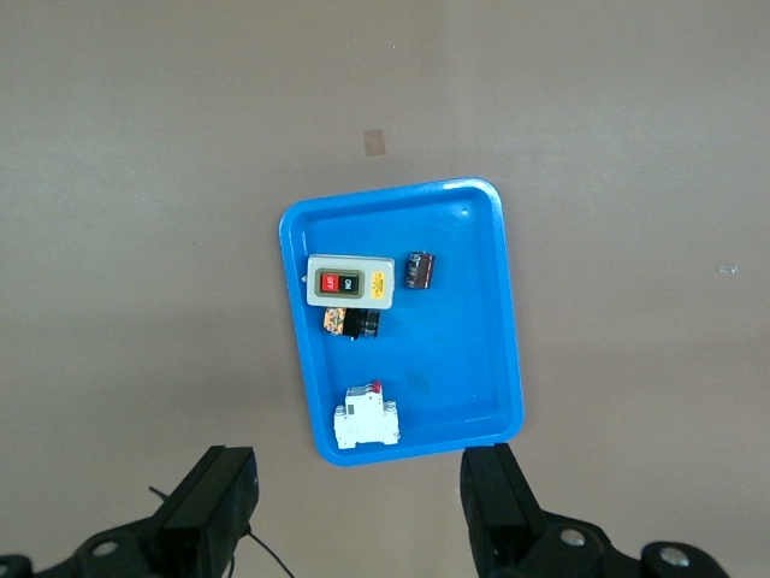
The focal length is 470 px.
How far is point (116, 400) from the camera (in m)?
0.593
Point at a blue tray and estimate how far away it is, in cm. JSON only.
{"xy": [442, 355], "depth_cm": 59.4}
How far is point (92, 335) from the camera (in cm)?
58.0
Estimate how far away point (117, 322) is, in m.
0.578
